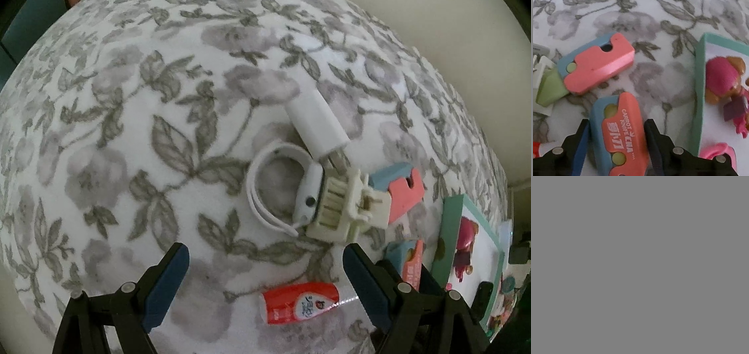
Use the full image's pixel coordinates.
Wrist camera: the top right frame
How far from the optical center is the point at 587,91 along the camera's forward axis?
128 millimetres

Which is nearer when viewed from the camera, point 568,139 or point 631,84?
point 568,139

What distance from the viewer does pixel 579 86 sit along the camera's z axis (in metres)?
0.115

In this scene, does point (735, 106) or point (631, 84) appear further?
point (631, 84)

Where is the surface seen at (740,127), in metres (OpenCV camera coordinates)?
(0.087, 0.033, 0.104)

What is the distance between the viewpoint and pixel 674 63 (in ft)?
0.492

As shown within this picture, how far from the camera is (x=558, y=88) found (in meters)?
0.113

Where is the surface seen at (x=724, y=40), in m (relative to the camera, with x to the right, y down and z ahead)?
(0.089, -0.048, 0.132)

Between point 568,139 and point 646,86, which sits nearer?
point 568,139

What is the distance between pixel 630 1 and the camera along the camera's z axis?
0.179 metres

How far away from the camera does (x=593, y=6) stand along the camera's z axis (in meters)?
0.174

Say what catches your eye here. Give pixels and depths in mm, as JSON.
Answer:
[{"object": "toy knife", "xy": [622, 138], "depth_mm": 100}]

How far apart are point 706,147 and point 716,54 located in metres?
0.099

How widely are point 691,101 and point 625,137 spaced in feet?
0.241

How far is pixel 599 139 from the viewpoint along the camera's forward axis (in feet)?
0.327

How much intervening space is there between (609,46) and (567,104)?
0.069 metres

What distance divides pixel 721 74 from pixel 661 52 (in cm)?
6.8

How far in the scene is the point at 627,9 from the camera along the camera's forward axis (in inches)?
6.81
